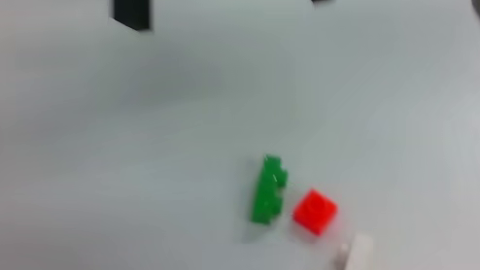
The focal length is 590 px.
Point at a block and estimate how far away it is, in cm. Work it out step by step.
Position in the image: (267, 188)
Edge pixels: (263, 225), (277, 156)
Size in the image = sqrt((277 - 263)**2 + (225 - 156)**2) = 70 px
Actual size ~ 3.4 cm
Depth = focal length * actual size / size in the image = 590 * 3.4 / 70 = 28.7 cm
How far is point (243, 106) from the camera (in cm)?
33.2
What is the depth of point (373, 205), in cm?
29.0
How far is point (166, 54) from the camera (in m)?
0.36
